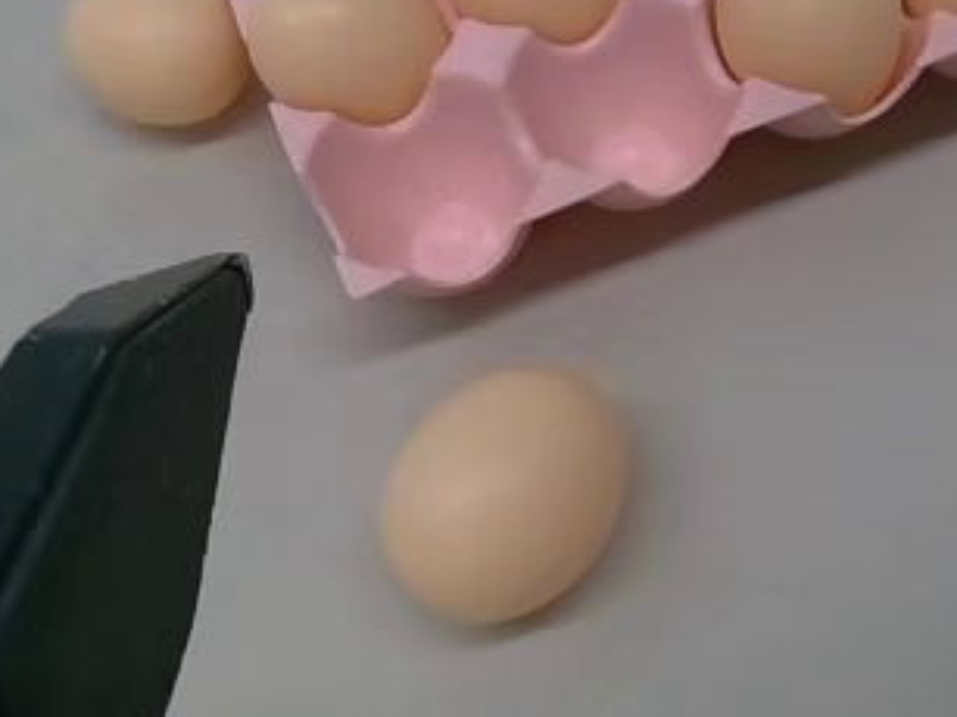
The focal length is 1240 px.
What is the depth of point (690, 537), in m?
0.224
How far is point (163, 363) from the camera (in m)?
0.081
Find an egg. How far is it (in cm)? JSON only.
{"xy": [506, 487], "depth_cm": 20.6}
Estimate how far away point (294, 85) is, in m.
0.264
